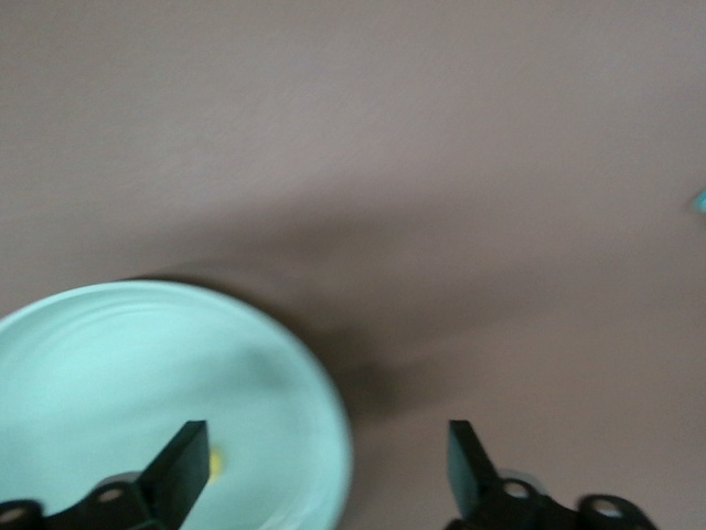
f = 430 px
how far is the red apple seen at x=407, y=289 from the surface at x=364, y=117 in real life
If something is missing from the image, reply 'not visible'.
not visible

